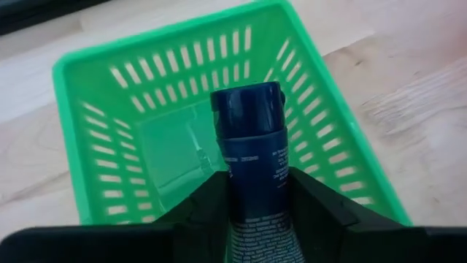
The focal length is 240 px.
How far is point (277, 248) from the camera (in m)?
0.09
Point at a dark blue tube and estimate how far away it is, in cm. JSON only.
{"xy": [249, 105], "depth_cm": 8.0}
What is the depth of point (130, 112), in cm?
14.2
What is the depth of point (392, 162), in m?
0.16
